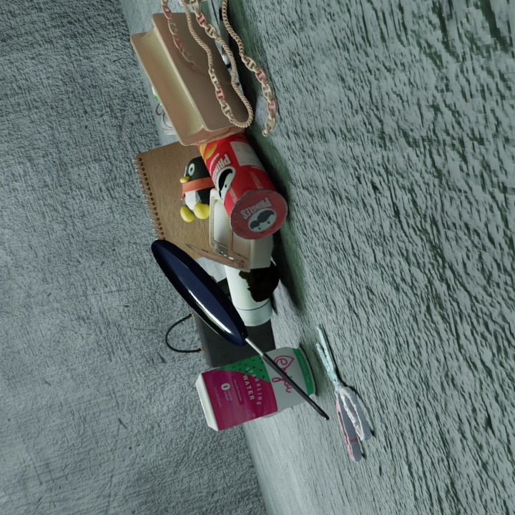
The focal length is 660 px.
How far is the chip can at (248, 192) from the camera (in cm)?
86.7
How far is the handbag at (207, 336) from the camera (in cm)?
124.2
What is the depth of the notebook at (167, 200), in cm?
118.2
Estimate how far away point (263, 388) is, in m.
0.936
